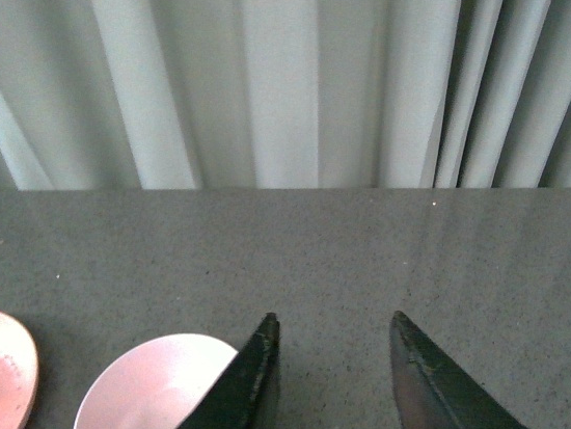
What distance separates the spot at (31, 269) from the camera (inches)? Digits only.
=> 19.2
Which lies at the greater depth: the spot at (523, 95) or the spot at (91, 349)?
=> spot at (523, 95)
Which of the spot at (382, 282) and the spot at (400, 338) is at the greater distance from the camera?
=> spot at (382, 282)
Please report the distance between the lens and the spot at (119, 95). I need it in inches. Digits only.
=> 21.7
From where this photo was taken, how far away is the spot at (82, 224) (inches)? Digits only.
=> 22.2
